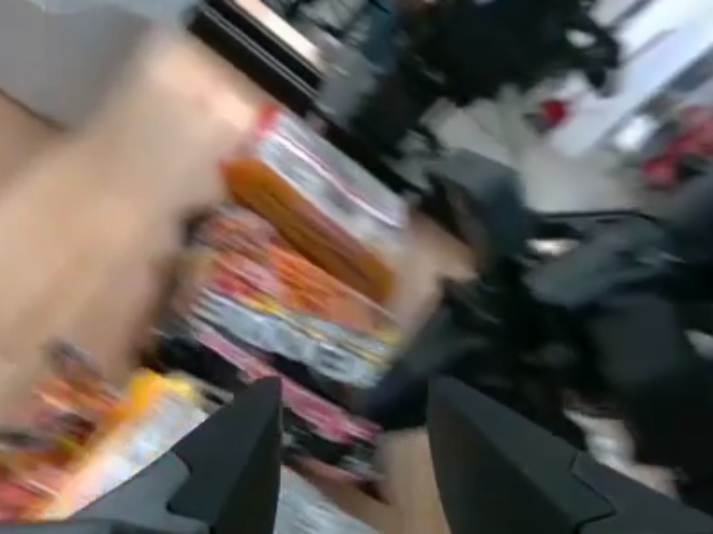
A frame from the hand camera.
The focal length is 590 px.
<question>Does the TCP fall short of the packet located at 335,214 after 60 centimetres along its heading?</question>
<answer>no</answer>
